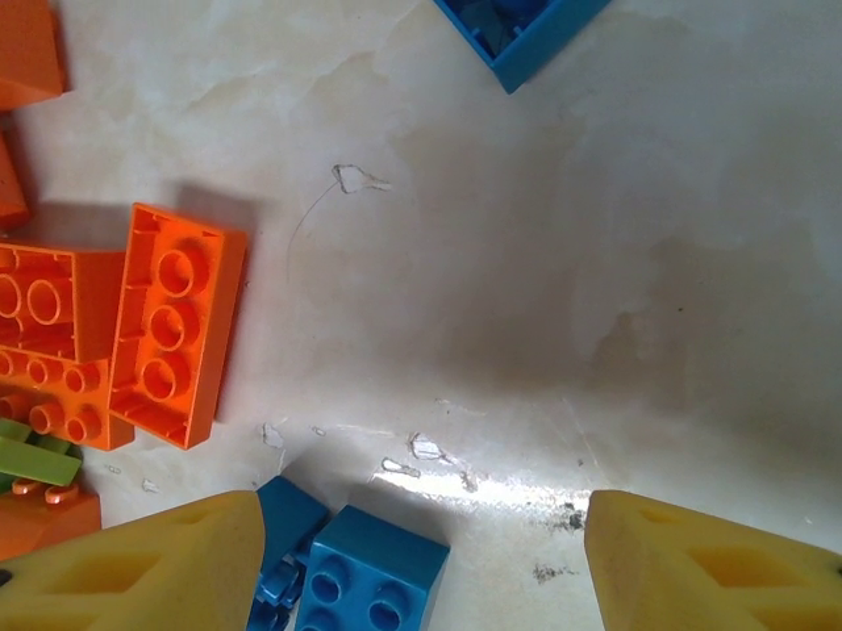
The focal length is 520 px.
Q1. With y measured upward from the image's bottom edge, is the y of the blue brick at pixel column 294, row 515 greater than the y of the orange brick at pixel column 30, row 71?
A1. no

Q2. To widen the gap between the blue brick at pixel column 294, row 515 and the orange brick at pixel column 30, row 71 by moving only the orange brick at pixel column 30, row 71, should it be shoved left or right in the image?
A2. left

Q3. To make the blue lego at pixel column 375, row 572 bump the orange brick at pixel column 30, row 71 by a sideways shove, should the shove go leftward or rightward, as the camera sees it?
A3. leftward

